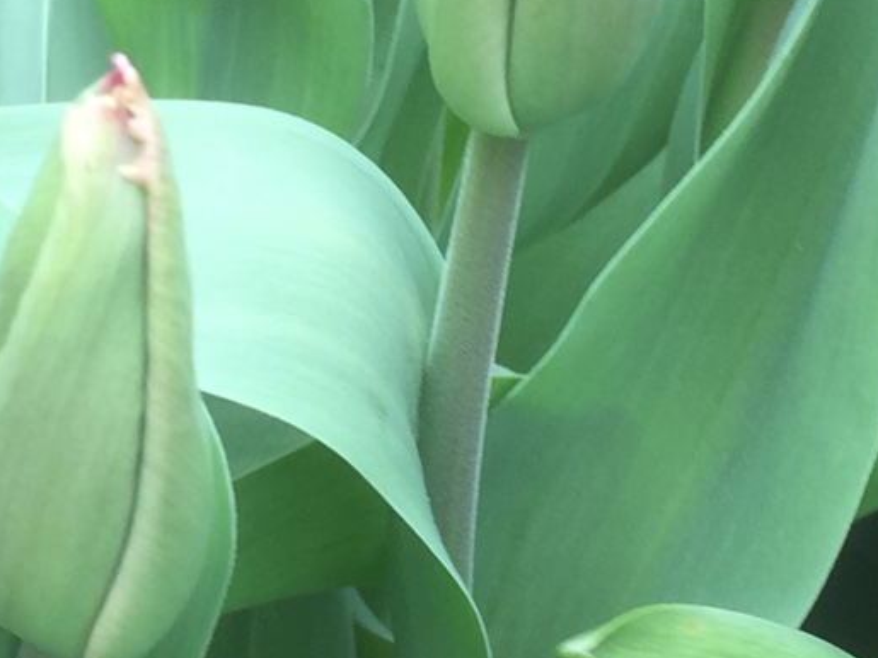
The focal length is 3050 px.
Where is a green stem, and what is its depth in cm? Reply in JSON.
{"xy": [466, 408], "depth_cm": 35.2}
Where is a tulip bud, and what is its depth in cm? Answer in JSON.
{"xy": [86, 401], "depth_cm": 27.2}
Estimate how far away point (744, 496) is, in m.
0.369
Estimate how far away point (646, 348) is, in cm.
37.2
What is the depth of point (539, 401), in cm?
38.2
